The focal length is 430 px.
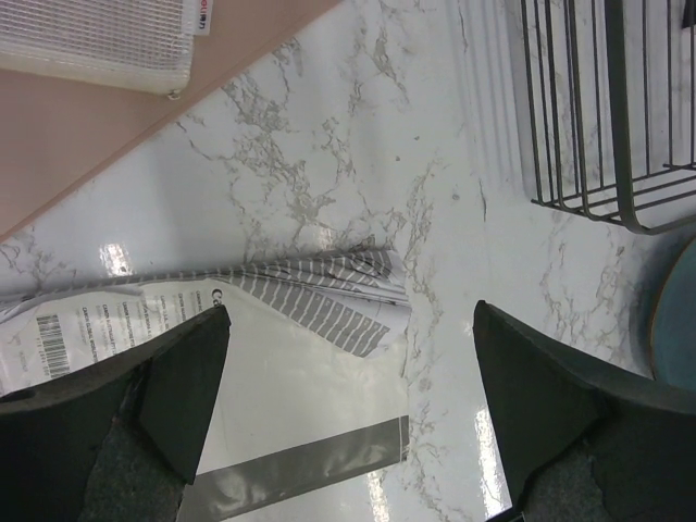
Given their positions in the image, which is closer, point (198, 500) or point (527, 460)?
point (527, 460)

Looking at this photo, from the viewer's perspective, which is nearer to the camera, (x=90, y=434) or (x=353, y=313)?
(x=90, y=434)

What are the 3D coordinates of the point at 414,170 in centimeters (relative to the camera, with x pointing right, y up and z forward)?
(4.7, 7.1, 32.8)

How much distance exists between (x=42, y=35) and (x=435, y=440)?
1.293ft

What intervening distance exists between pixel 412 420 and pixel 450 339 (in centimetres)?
7.6

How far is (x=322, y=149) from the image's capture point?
0.30 m

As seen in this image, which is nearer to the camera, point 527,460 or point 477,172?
point 527,460

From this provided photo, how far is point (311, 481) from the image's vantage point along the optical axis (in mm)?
326

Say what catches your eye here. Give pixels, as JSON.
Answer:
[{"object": "mesh pouch", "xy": [98, 38]}]

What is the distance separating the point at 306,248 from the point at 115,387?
0.23 meters

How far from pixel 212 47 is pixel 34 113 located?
10.6cm

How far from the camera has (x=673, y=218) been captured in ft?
1.47

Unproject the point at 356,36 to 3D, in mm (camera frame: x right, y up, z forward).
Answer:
(1, 158, 296)

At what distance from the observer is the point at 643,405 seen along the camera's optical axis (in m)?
0.06

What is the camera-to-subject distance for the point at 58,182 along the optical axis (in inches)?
9.55

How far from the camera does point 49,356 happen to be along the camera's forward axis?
0.24 m

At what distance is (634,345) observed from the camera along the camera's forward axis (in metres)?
0.46

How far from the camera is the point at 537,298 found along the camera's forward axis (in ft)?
1.29
